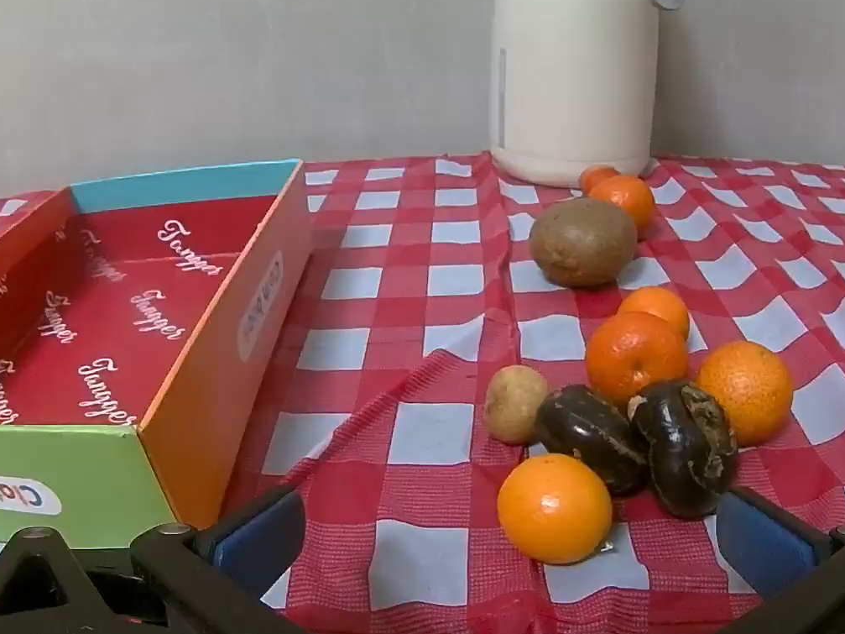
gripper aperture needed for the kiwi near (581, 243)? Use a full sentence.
Width-wise, the kiwi near (581, 243) comes in at 2.2 in.
